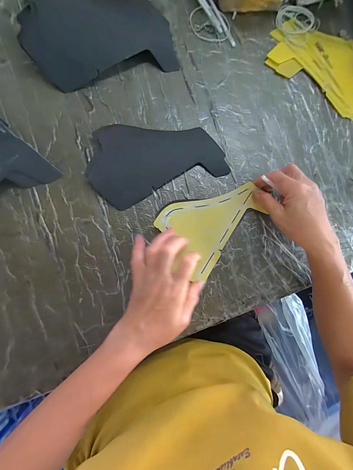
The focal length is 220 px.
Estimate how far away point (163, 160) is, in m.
0.32
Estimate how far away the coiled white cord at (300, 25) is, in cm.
37.6
